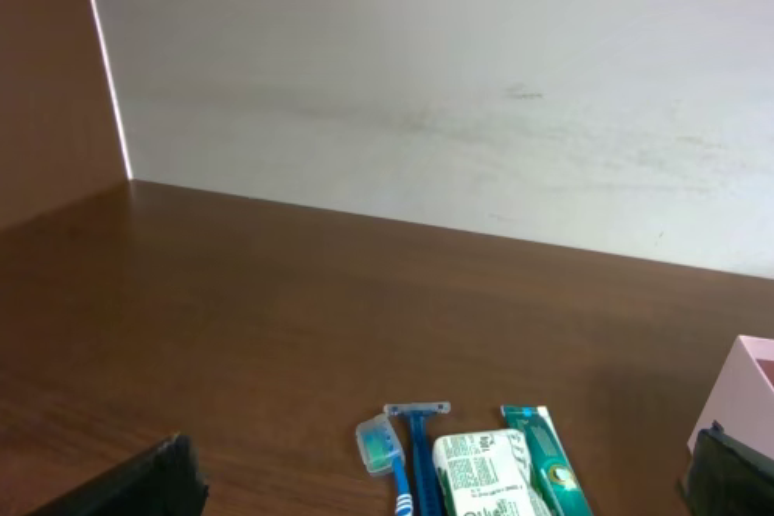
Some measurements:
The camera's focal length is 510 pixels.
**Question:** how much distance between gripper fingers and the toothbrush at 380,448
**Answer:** 23.1 centimeters

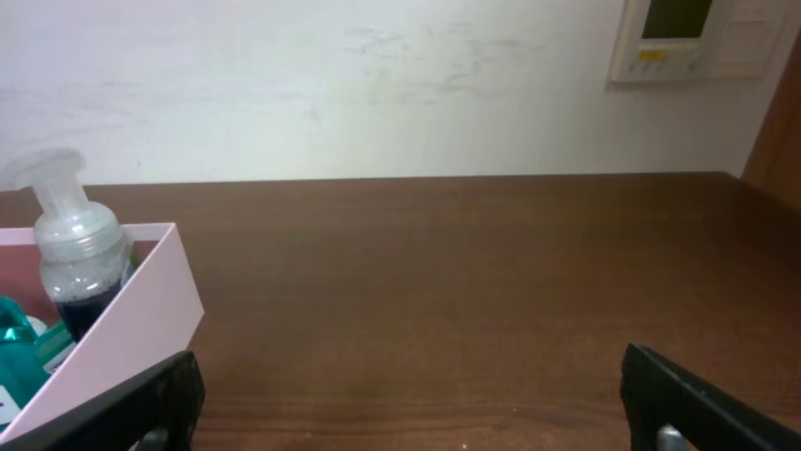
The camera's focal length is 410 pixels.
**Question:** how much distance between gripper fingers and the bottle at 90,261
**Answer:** 25.2 centimeters

